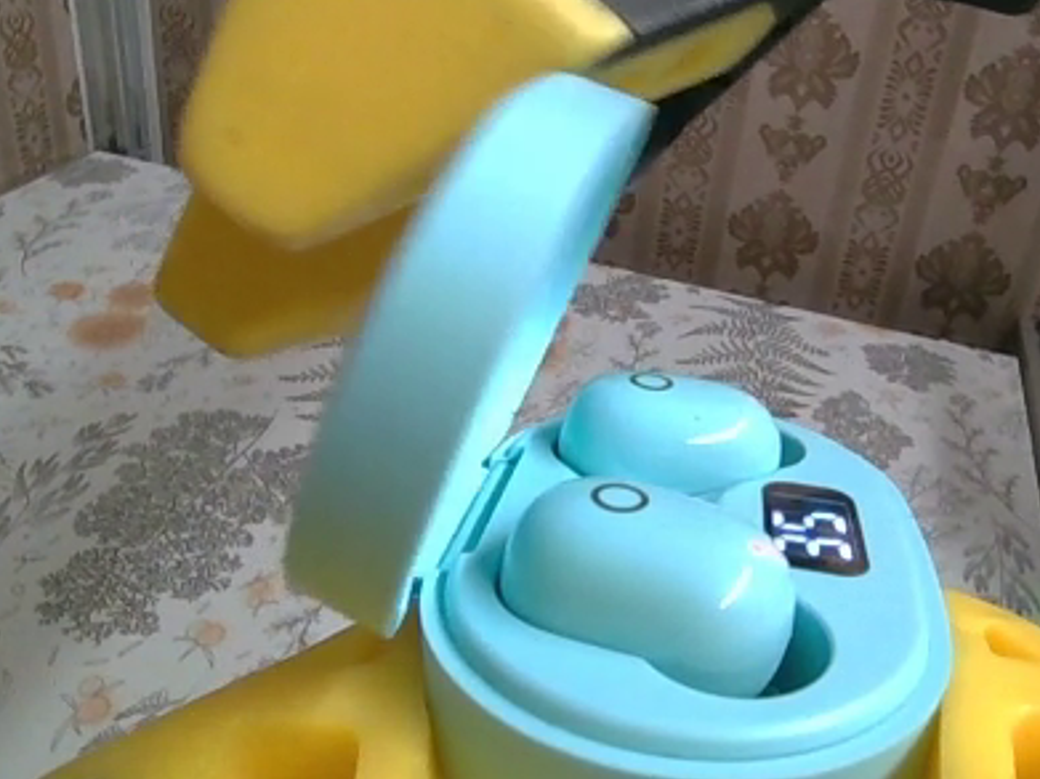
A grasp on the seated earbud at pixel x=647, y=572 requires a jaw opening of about 1.2 cm.
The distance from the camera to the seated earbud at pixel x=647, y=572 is 6.8 cm.
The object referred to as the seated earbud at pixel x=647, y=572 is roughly 2.0 cm long.
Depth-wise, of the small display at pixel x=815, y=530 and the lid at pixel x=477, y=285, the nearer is the lid.
